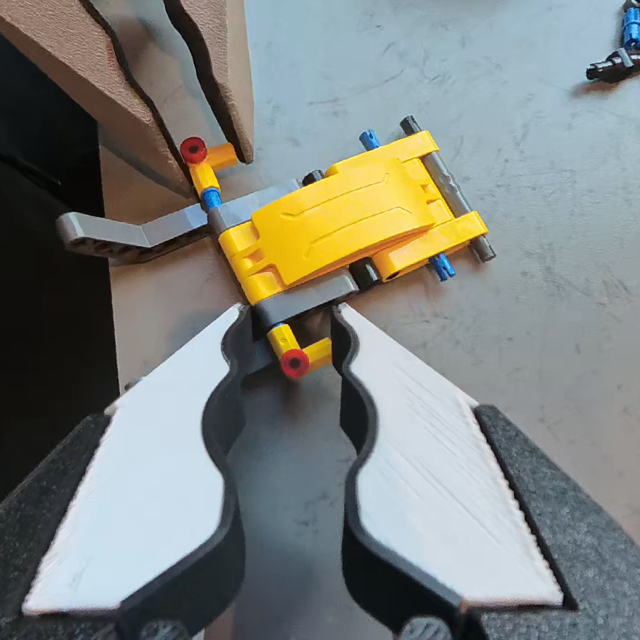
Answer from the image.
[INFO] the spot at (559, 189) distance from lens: 178 millimeters
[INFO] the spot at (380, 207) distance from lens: 150 millimeters
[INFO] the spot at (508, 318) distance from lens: 164 millimeters
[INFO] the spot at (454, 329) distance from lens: 161 millimeters
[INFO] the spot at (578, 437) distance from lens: 154 millimeters
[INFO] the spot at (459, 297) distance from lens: 165 millimeters
